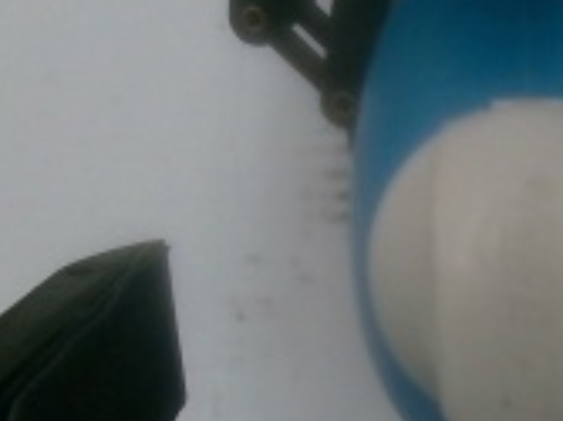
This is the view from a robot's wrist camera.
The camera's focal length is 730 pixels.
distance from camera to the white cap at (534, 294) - 8 centimeters
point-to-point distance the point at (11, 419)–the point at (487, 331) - 5 centimeters
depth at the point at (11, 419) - 7 centimeters
